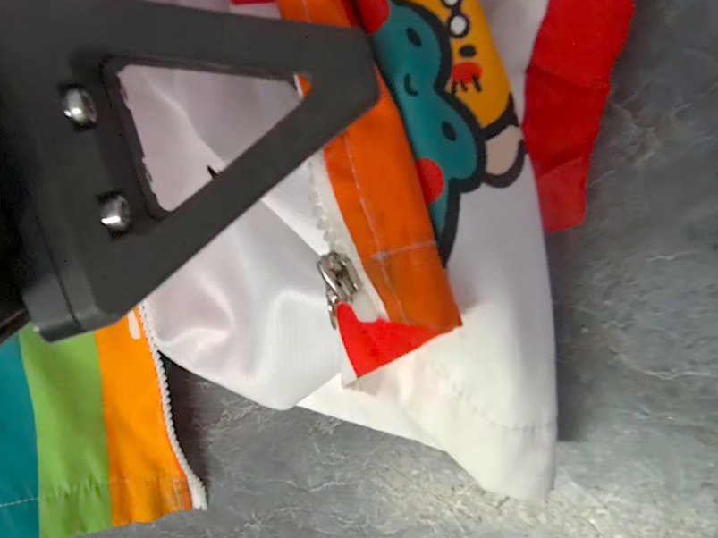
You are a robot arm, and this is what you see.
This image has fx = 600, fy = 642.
<question>Where along the depth axis is the spot at pixel (x=112, y=298), counting from the camera? Answer in mm. No need to be exact.</question>
<answer>Depth: 116 millimetres.</answer>
<question>How far into the scene is the spot at pixel (x=234, y=532), counting from the camera? Answer in mm. No need to be exact.</question>
<answer>Approximately 286 millimetres.</answer>
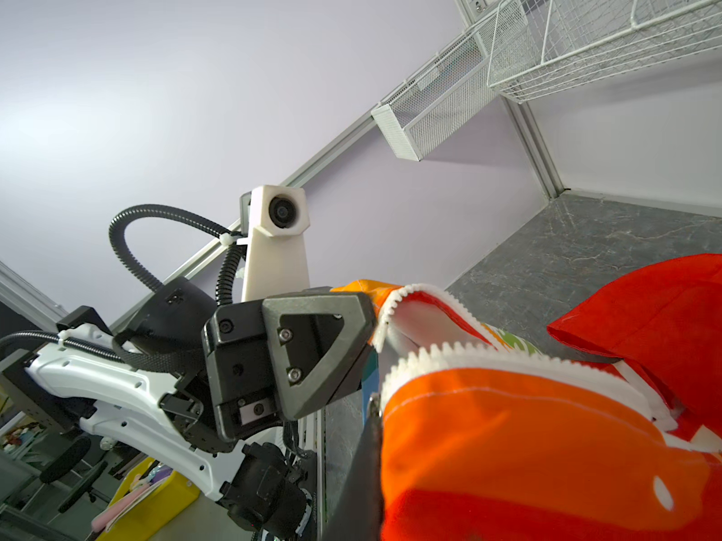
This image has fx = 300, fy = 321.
<question>Where along the depth axis is the spot at pixel (x=693, y=160), counting from the camera? Answer in mm. No need to be exact.</question>
<answer>Depth: 402 millimetres.</answer>
<question>How far into the scene is the spot at pixel (x=531, y=216), counting from the camera? Answer in mm. No need to be exact.</question>
<answer>Approximately 739 millimetres.</answer>
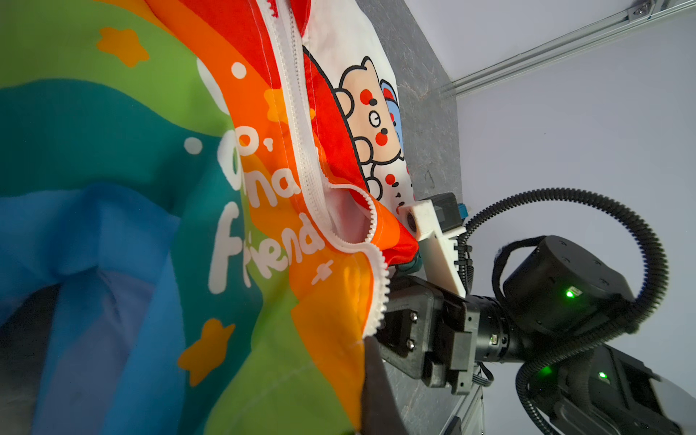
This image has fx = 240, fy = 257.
<question>Where along the depth axis is the spot at pixel (x=61, y=156), counting from the camera? Answer in mm. No need to be exact.</question>
<answer>Depth: 83 millimetres.</answer>
<question>How far into the scene is the spot at pixel (x=457, y=256), counting from the camera? Answer in mm. No need to be exact.</question>
<answer>Approximately 197 millimetres.</answer>
